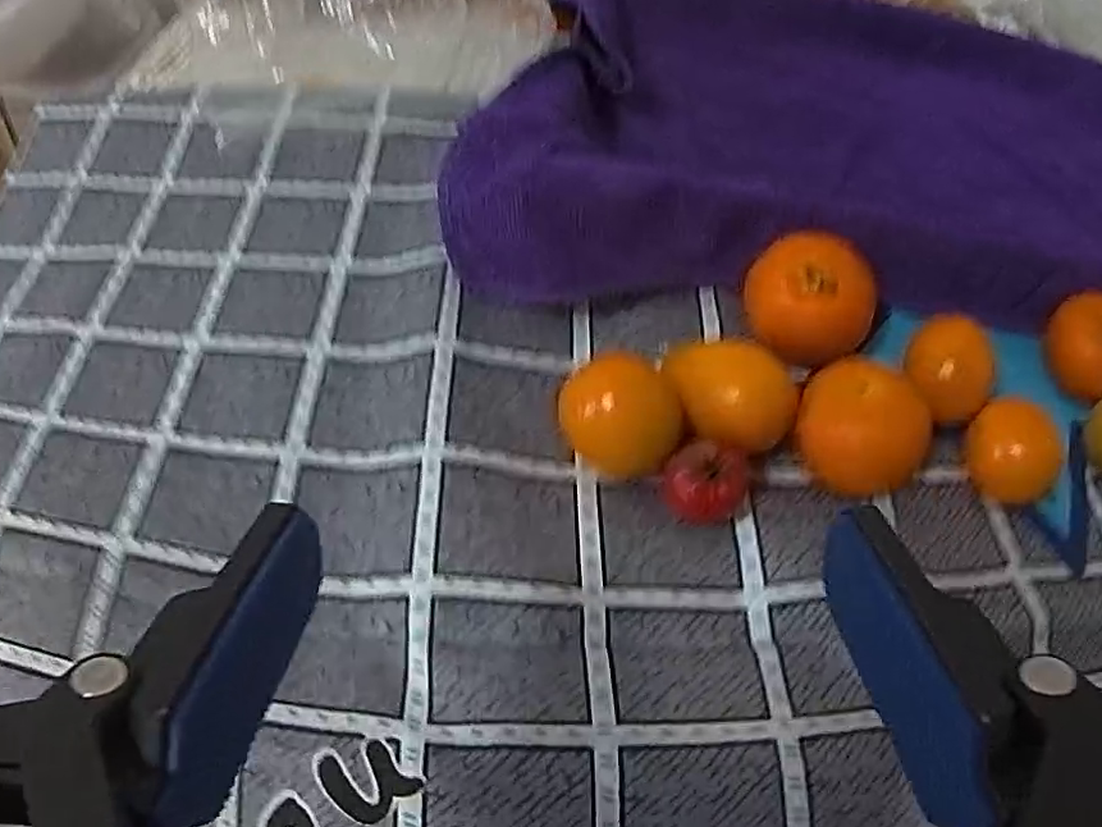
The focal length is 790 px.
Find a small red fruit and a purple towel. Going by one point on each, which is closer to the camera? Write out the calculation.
Small red fruit: at (702, 479), depth ≈ 19.5 cm
Purple towel: at (709, 114), depth ≈ 34.0 cm
Depths: 19.5 < 34.0
Closer: small red fruit
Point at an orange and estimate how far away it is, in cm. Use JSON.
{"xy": [865, 426], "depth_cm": 19.9}
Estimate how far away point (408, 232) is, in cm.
27.9
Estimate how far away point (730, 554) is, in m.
0.20
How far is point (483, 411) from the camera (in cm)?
22.4
